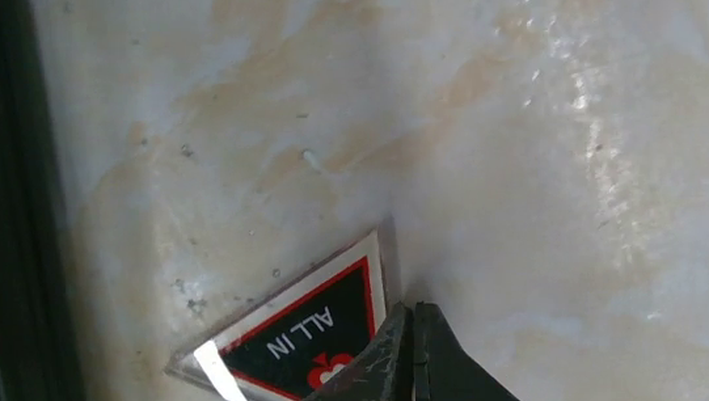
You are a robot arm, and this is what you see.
Question: Distance of the point at [214, 3] from the lens? [inches] Answer in JSON.
Answer: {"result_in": 5.4}

Question: Looking at this photo, what's the depth of the point at [450, 53]? [inches] Answer in JSON.
Answer: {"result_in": 5.2}

Question: From the camera, how far is the point at [493, 168]? [inches] Answer in JSON.
Answer: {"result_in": 5.4}

Question: What depth does the camera see the point at [515, 345] at? [inches] Answer in JSON.
Answer: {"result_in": 5.8}

Question: How far is the point at [88, 191] from me, looking through this camera? [inches] Answer in JSON.
Answer: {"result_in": 6.0}

Question: How far is the point at [437, 147] from where the picture was taken? [inches] Answer in JSON.
Answer: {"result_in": 5.4}

Question: What is the distance between the camera and the point at [349, 270]? [inches] Answer in JSON.
Answer: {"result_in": 5.8}

